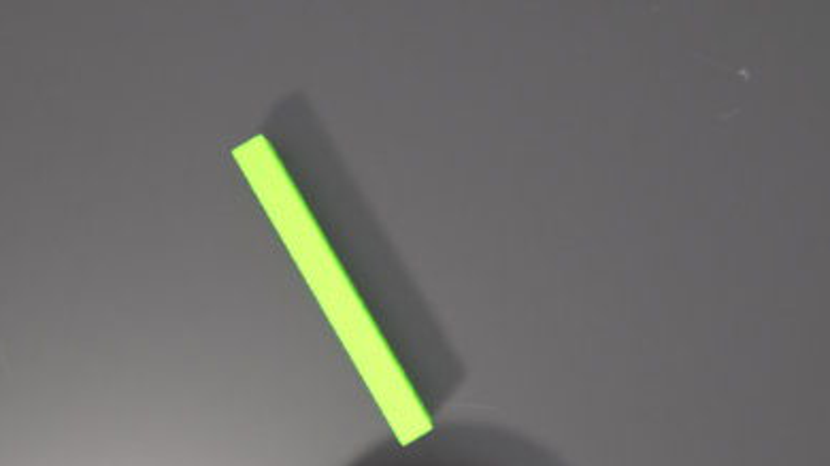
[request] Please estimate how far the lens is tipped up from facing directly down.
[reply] 3 deg.
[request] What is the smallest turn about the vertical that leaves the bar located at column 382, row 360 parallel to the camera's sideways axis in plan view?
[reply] 59 deg.
